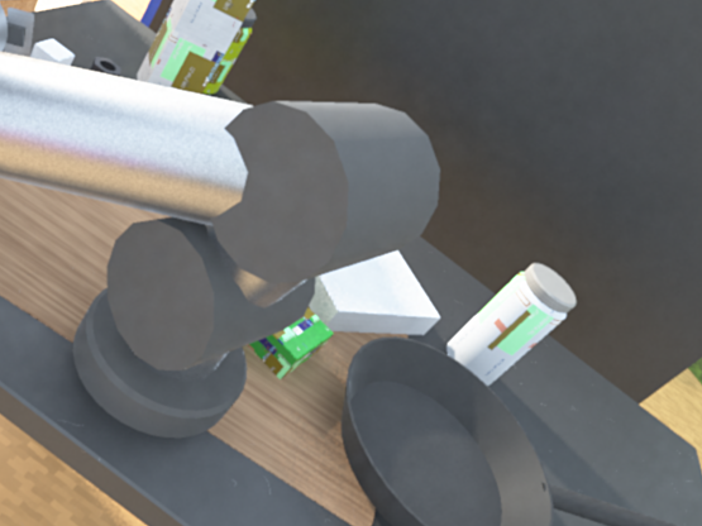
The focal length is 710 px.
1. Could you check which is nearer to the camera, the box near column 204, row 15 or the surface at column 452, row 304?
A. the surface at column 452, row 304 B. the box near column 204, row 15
B
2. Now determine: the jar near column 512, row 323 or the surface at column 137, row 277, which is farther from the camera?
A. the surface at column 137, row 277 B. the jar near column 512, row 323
B
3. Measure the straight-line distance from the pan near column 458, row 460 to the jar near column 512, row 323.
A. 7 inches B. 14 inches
A
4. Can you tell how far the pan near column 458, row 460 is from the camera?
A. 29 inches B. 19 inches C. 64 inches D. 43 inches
A
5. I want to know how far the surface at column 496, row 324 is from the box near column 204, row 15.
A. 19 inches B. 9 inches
A
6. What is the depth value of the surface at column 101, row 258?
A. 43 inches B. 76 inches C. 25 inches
C
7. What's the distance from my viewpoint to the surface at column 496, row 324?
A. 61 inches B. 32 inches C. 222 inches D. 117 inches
B
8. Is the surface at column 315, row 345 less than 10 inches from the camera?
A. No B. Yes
A
